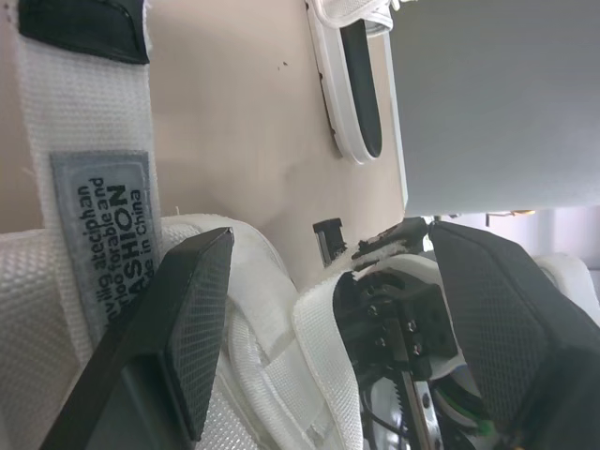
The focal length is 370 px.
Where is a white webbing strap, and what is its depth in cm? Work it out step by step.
Pixel: (86, 103)
Edges: (37, 183), (154, 168)
Size in pixels = √((154 − 37)² + (183 − 168)²) = 118 px
Physical size ≈ 2.2 cm
Depth = focal length × physical size ÷ size in pixels = 370 × 2.2 ÷ 118 = 6.9 cm
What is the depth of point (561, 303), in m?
0.062
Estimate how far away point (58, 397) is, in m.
0.076
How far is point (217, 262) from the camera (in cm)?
8.6
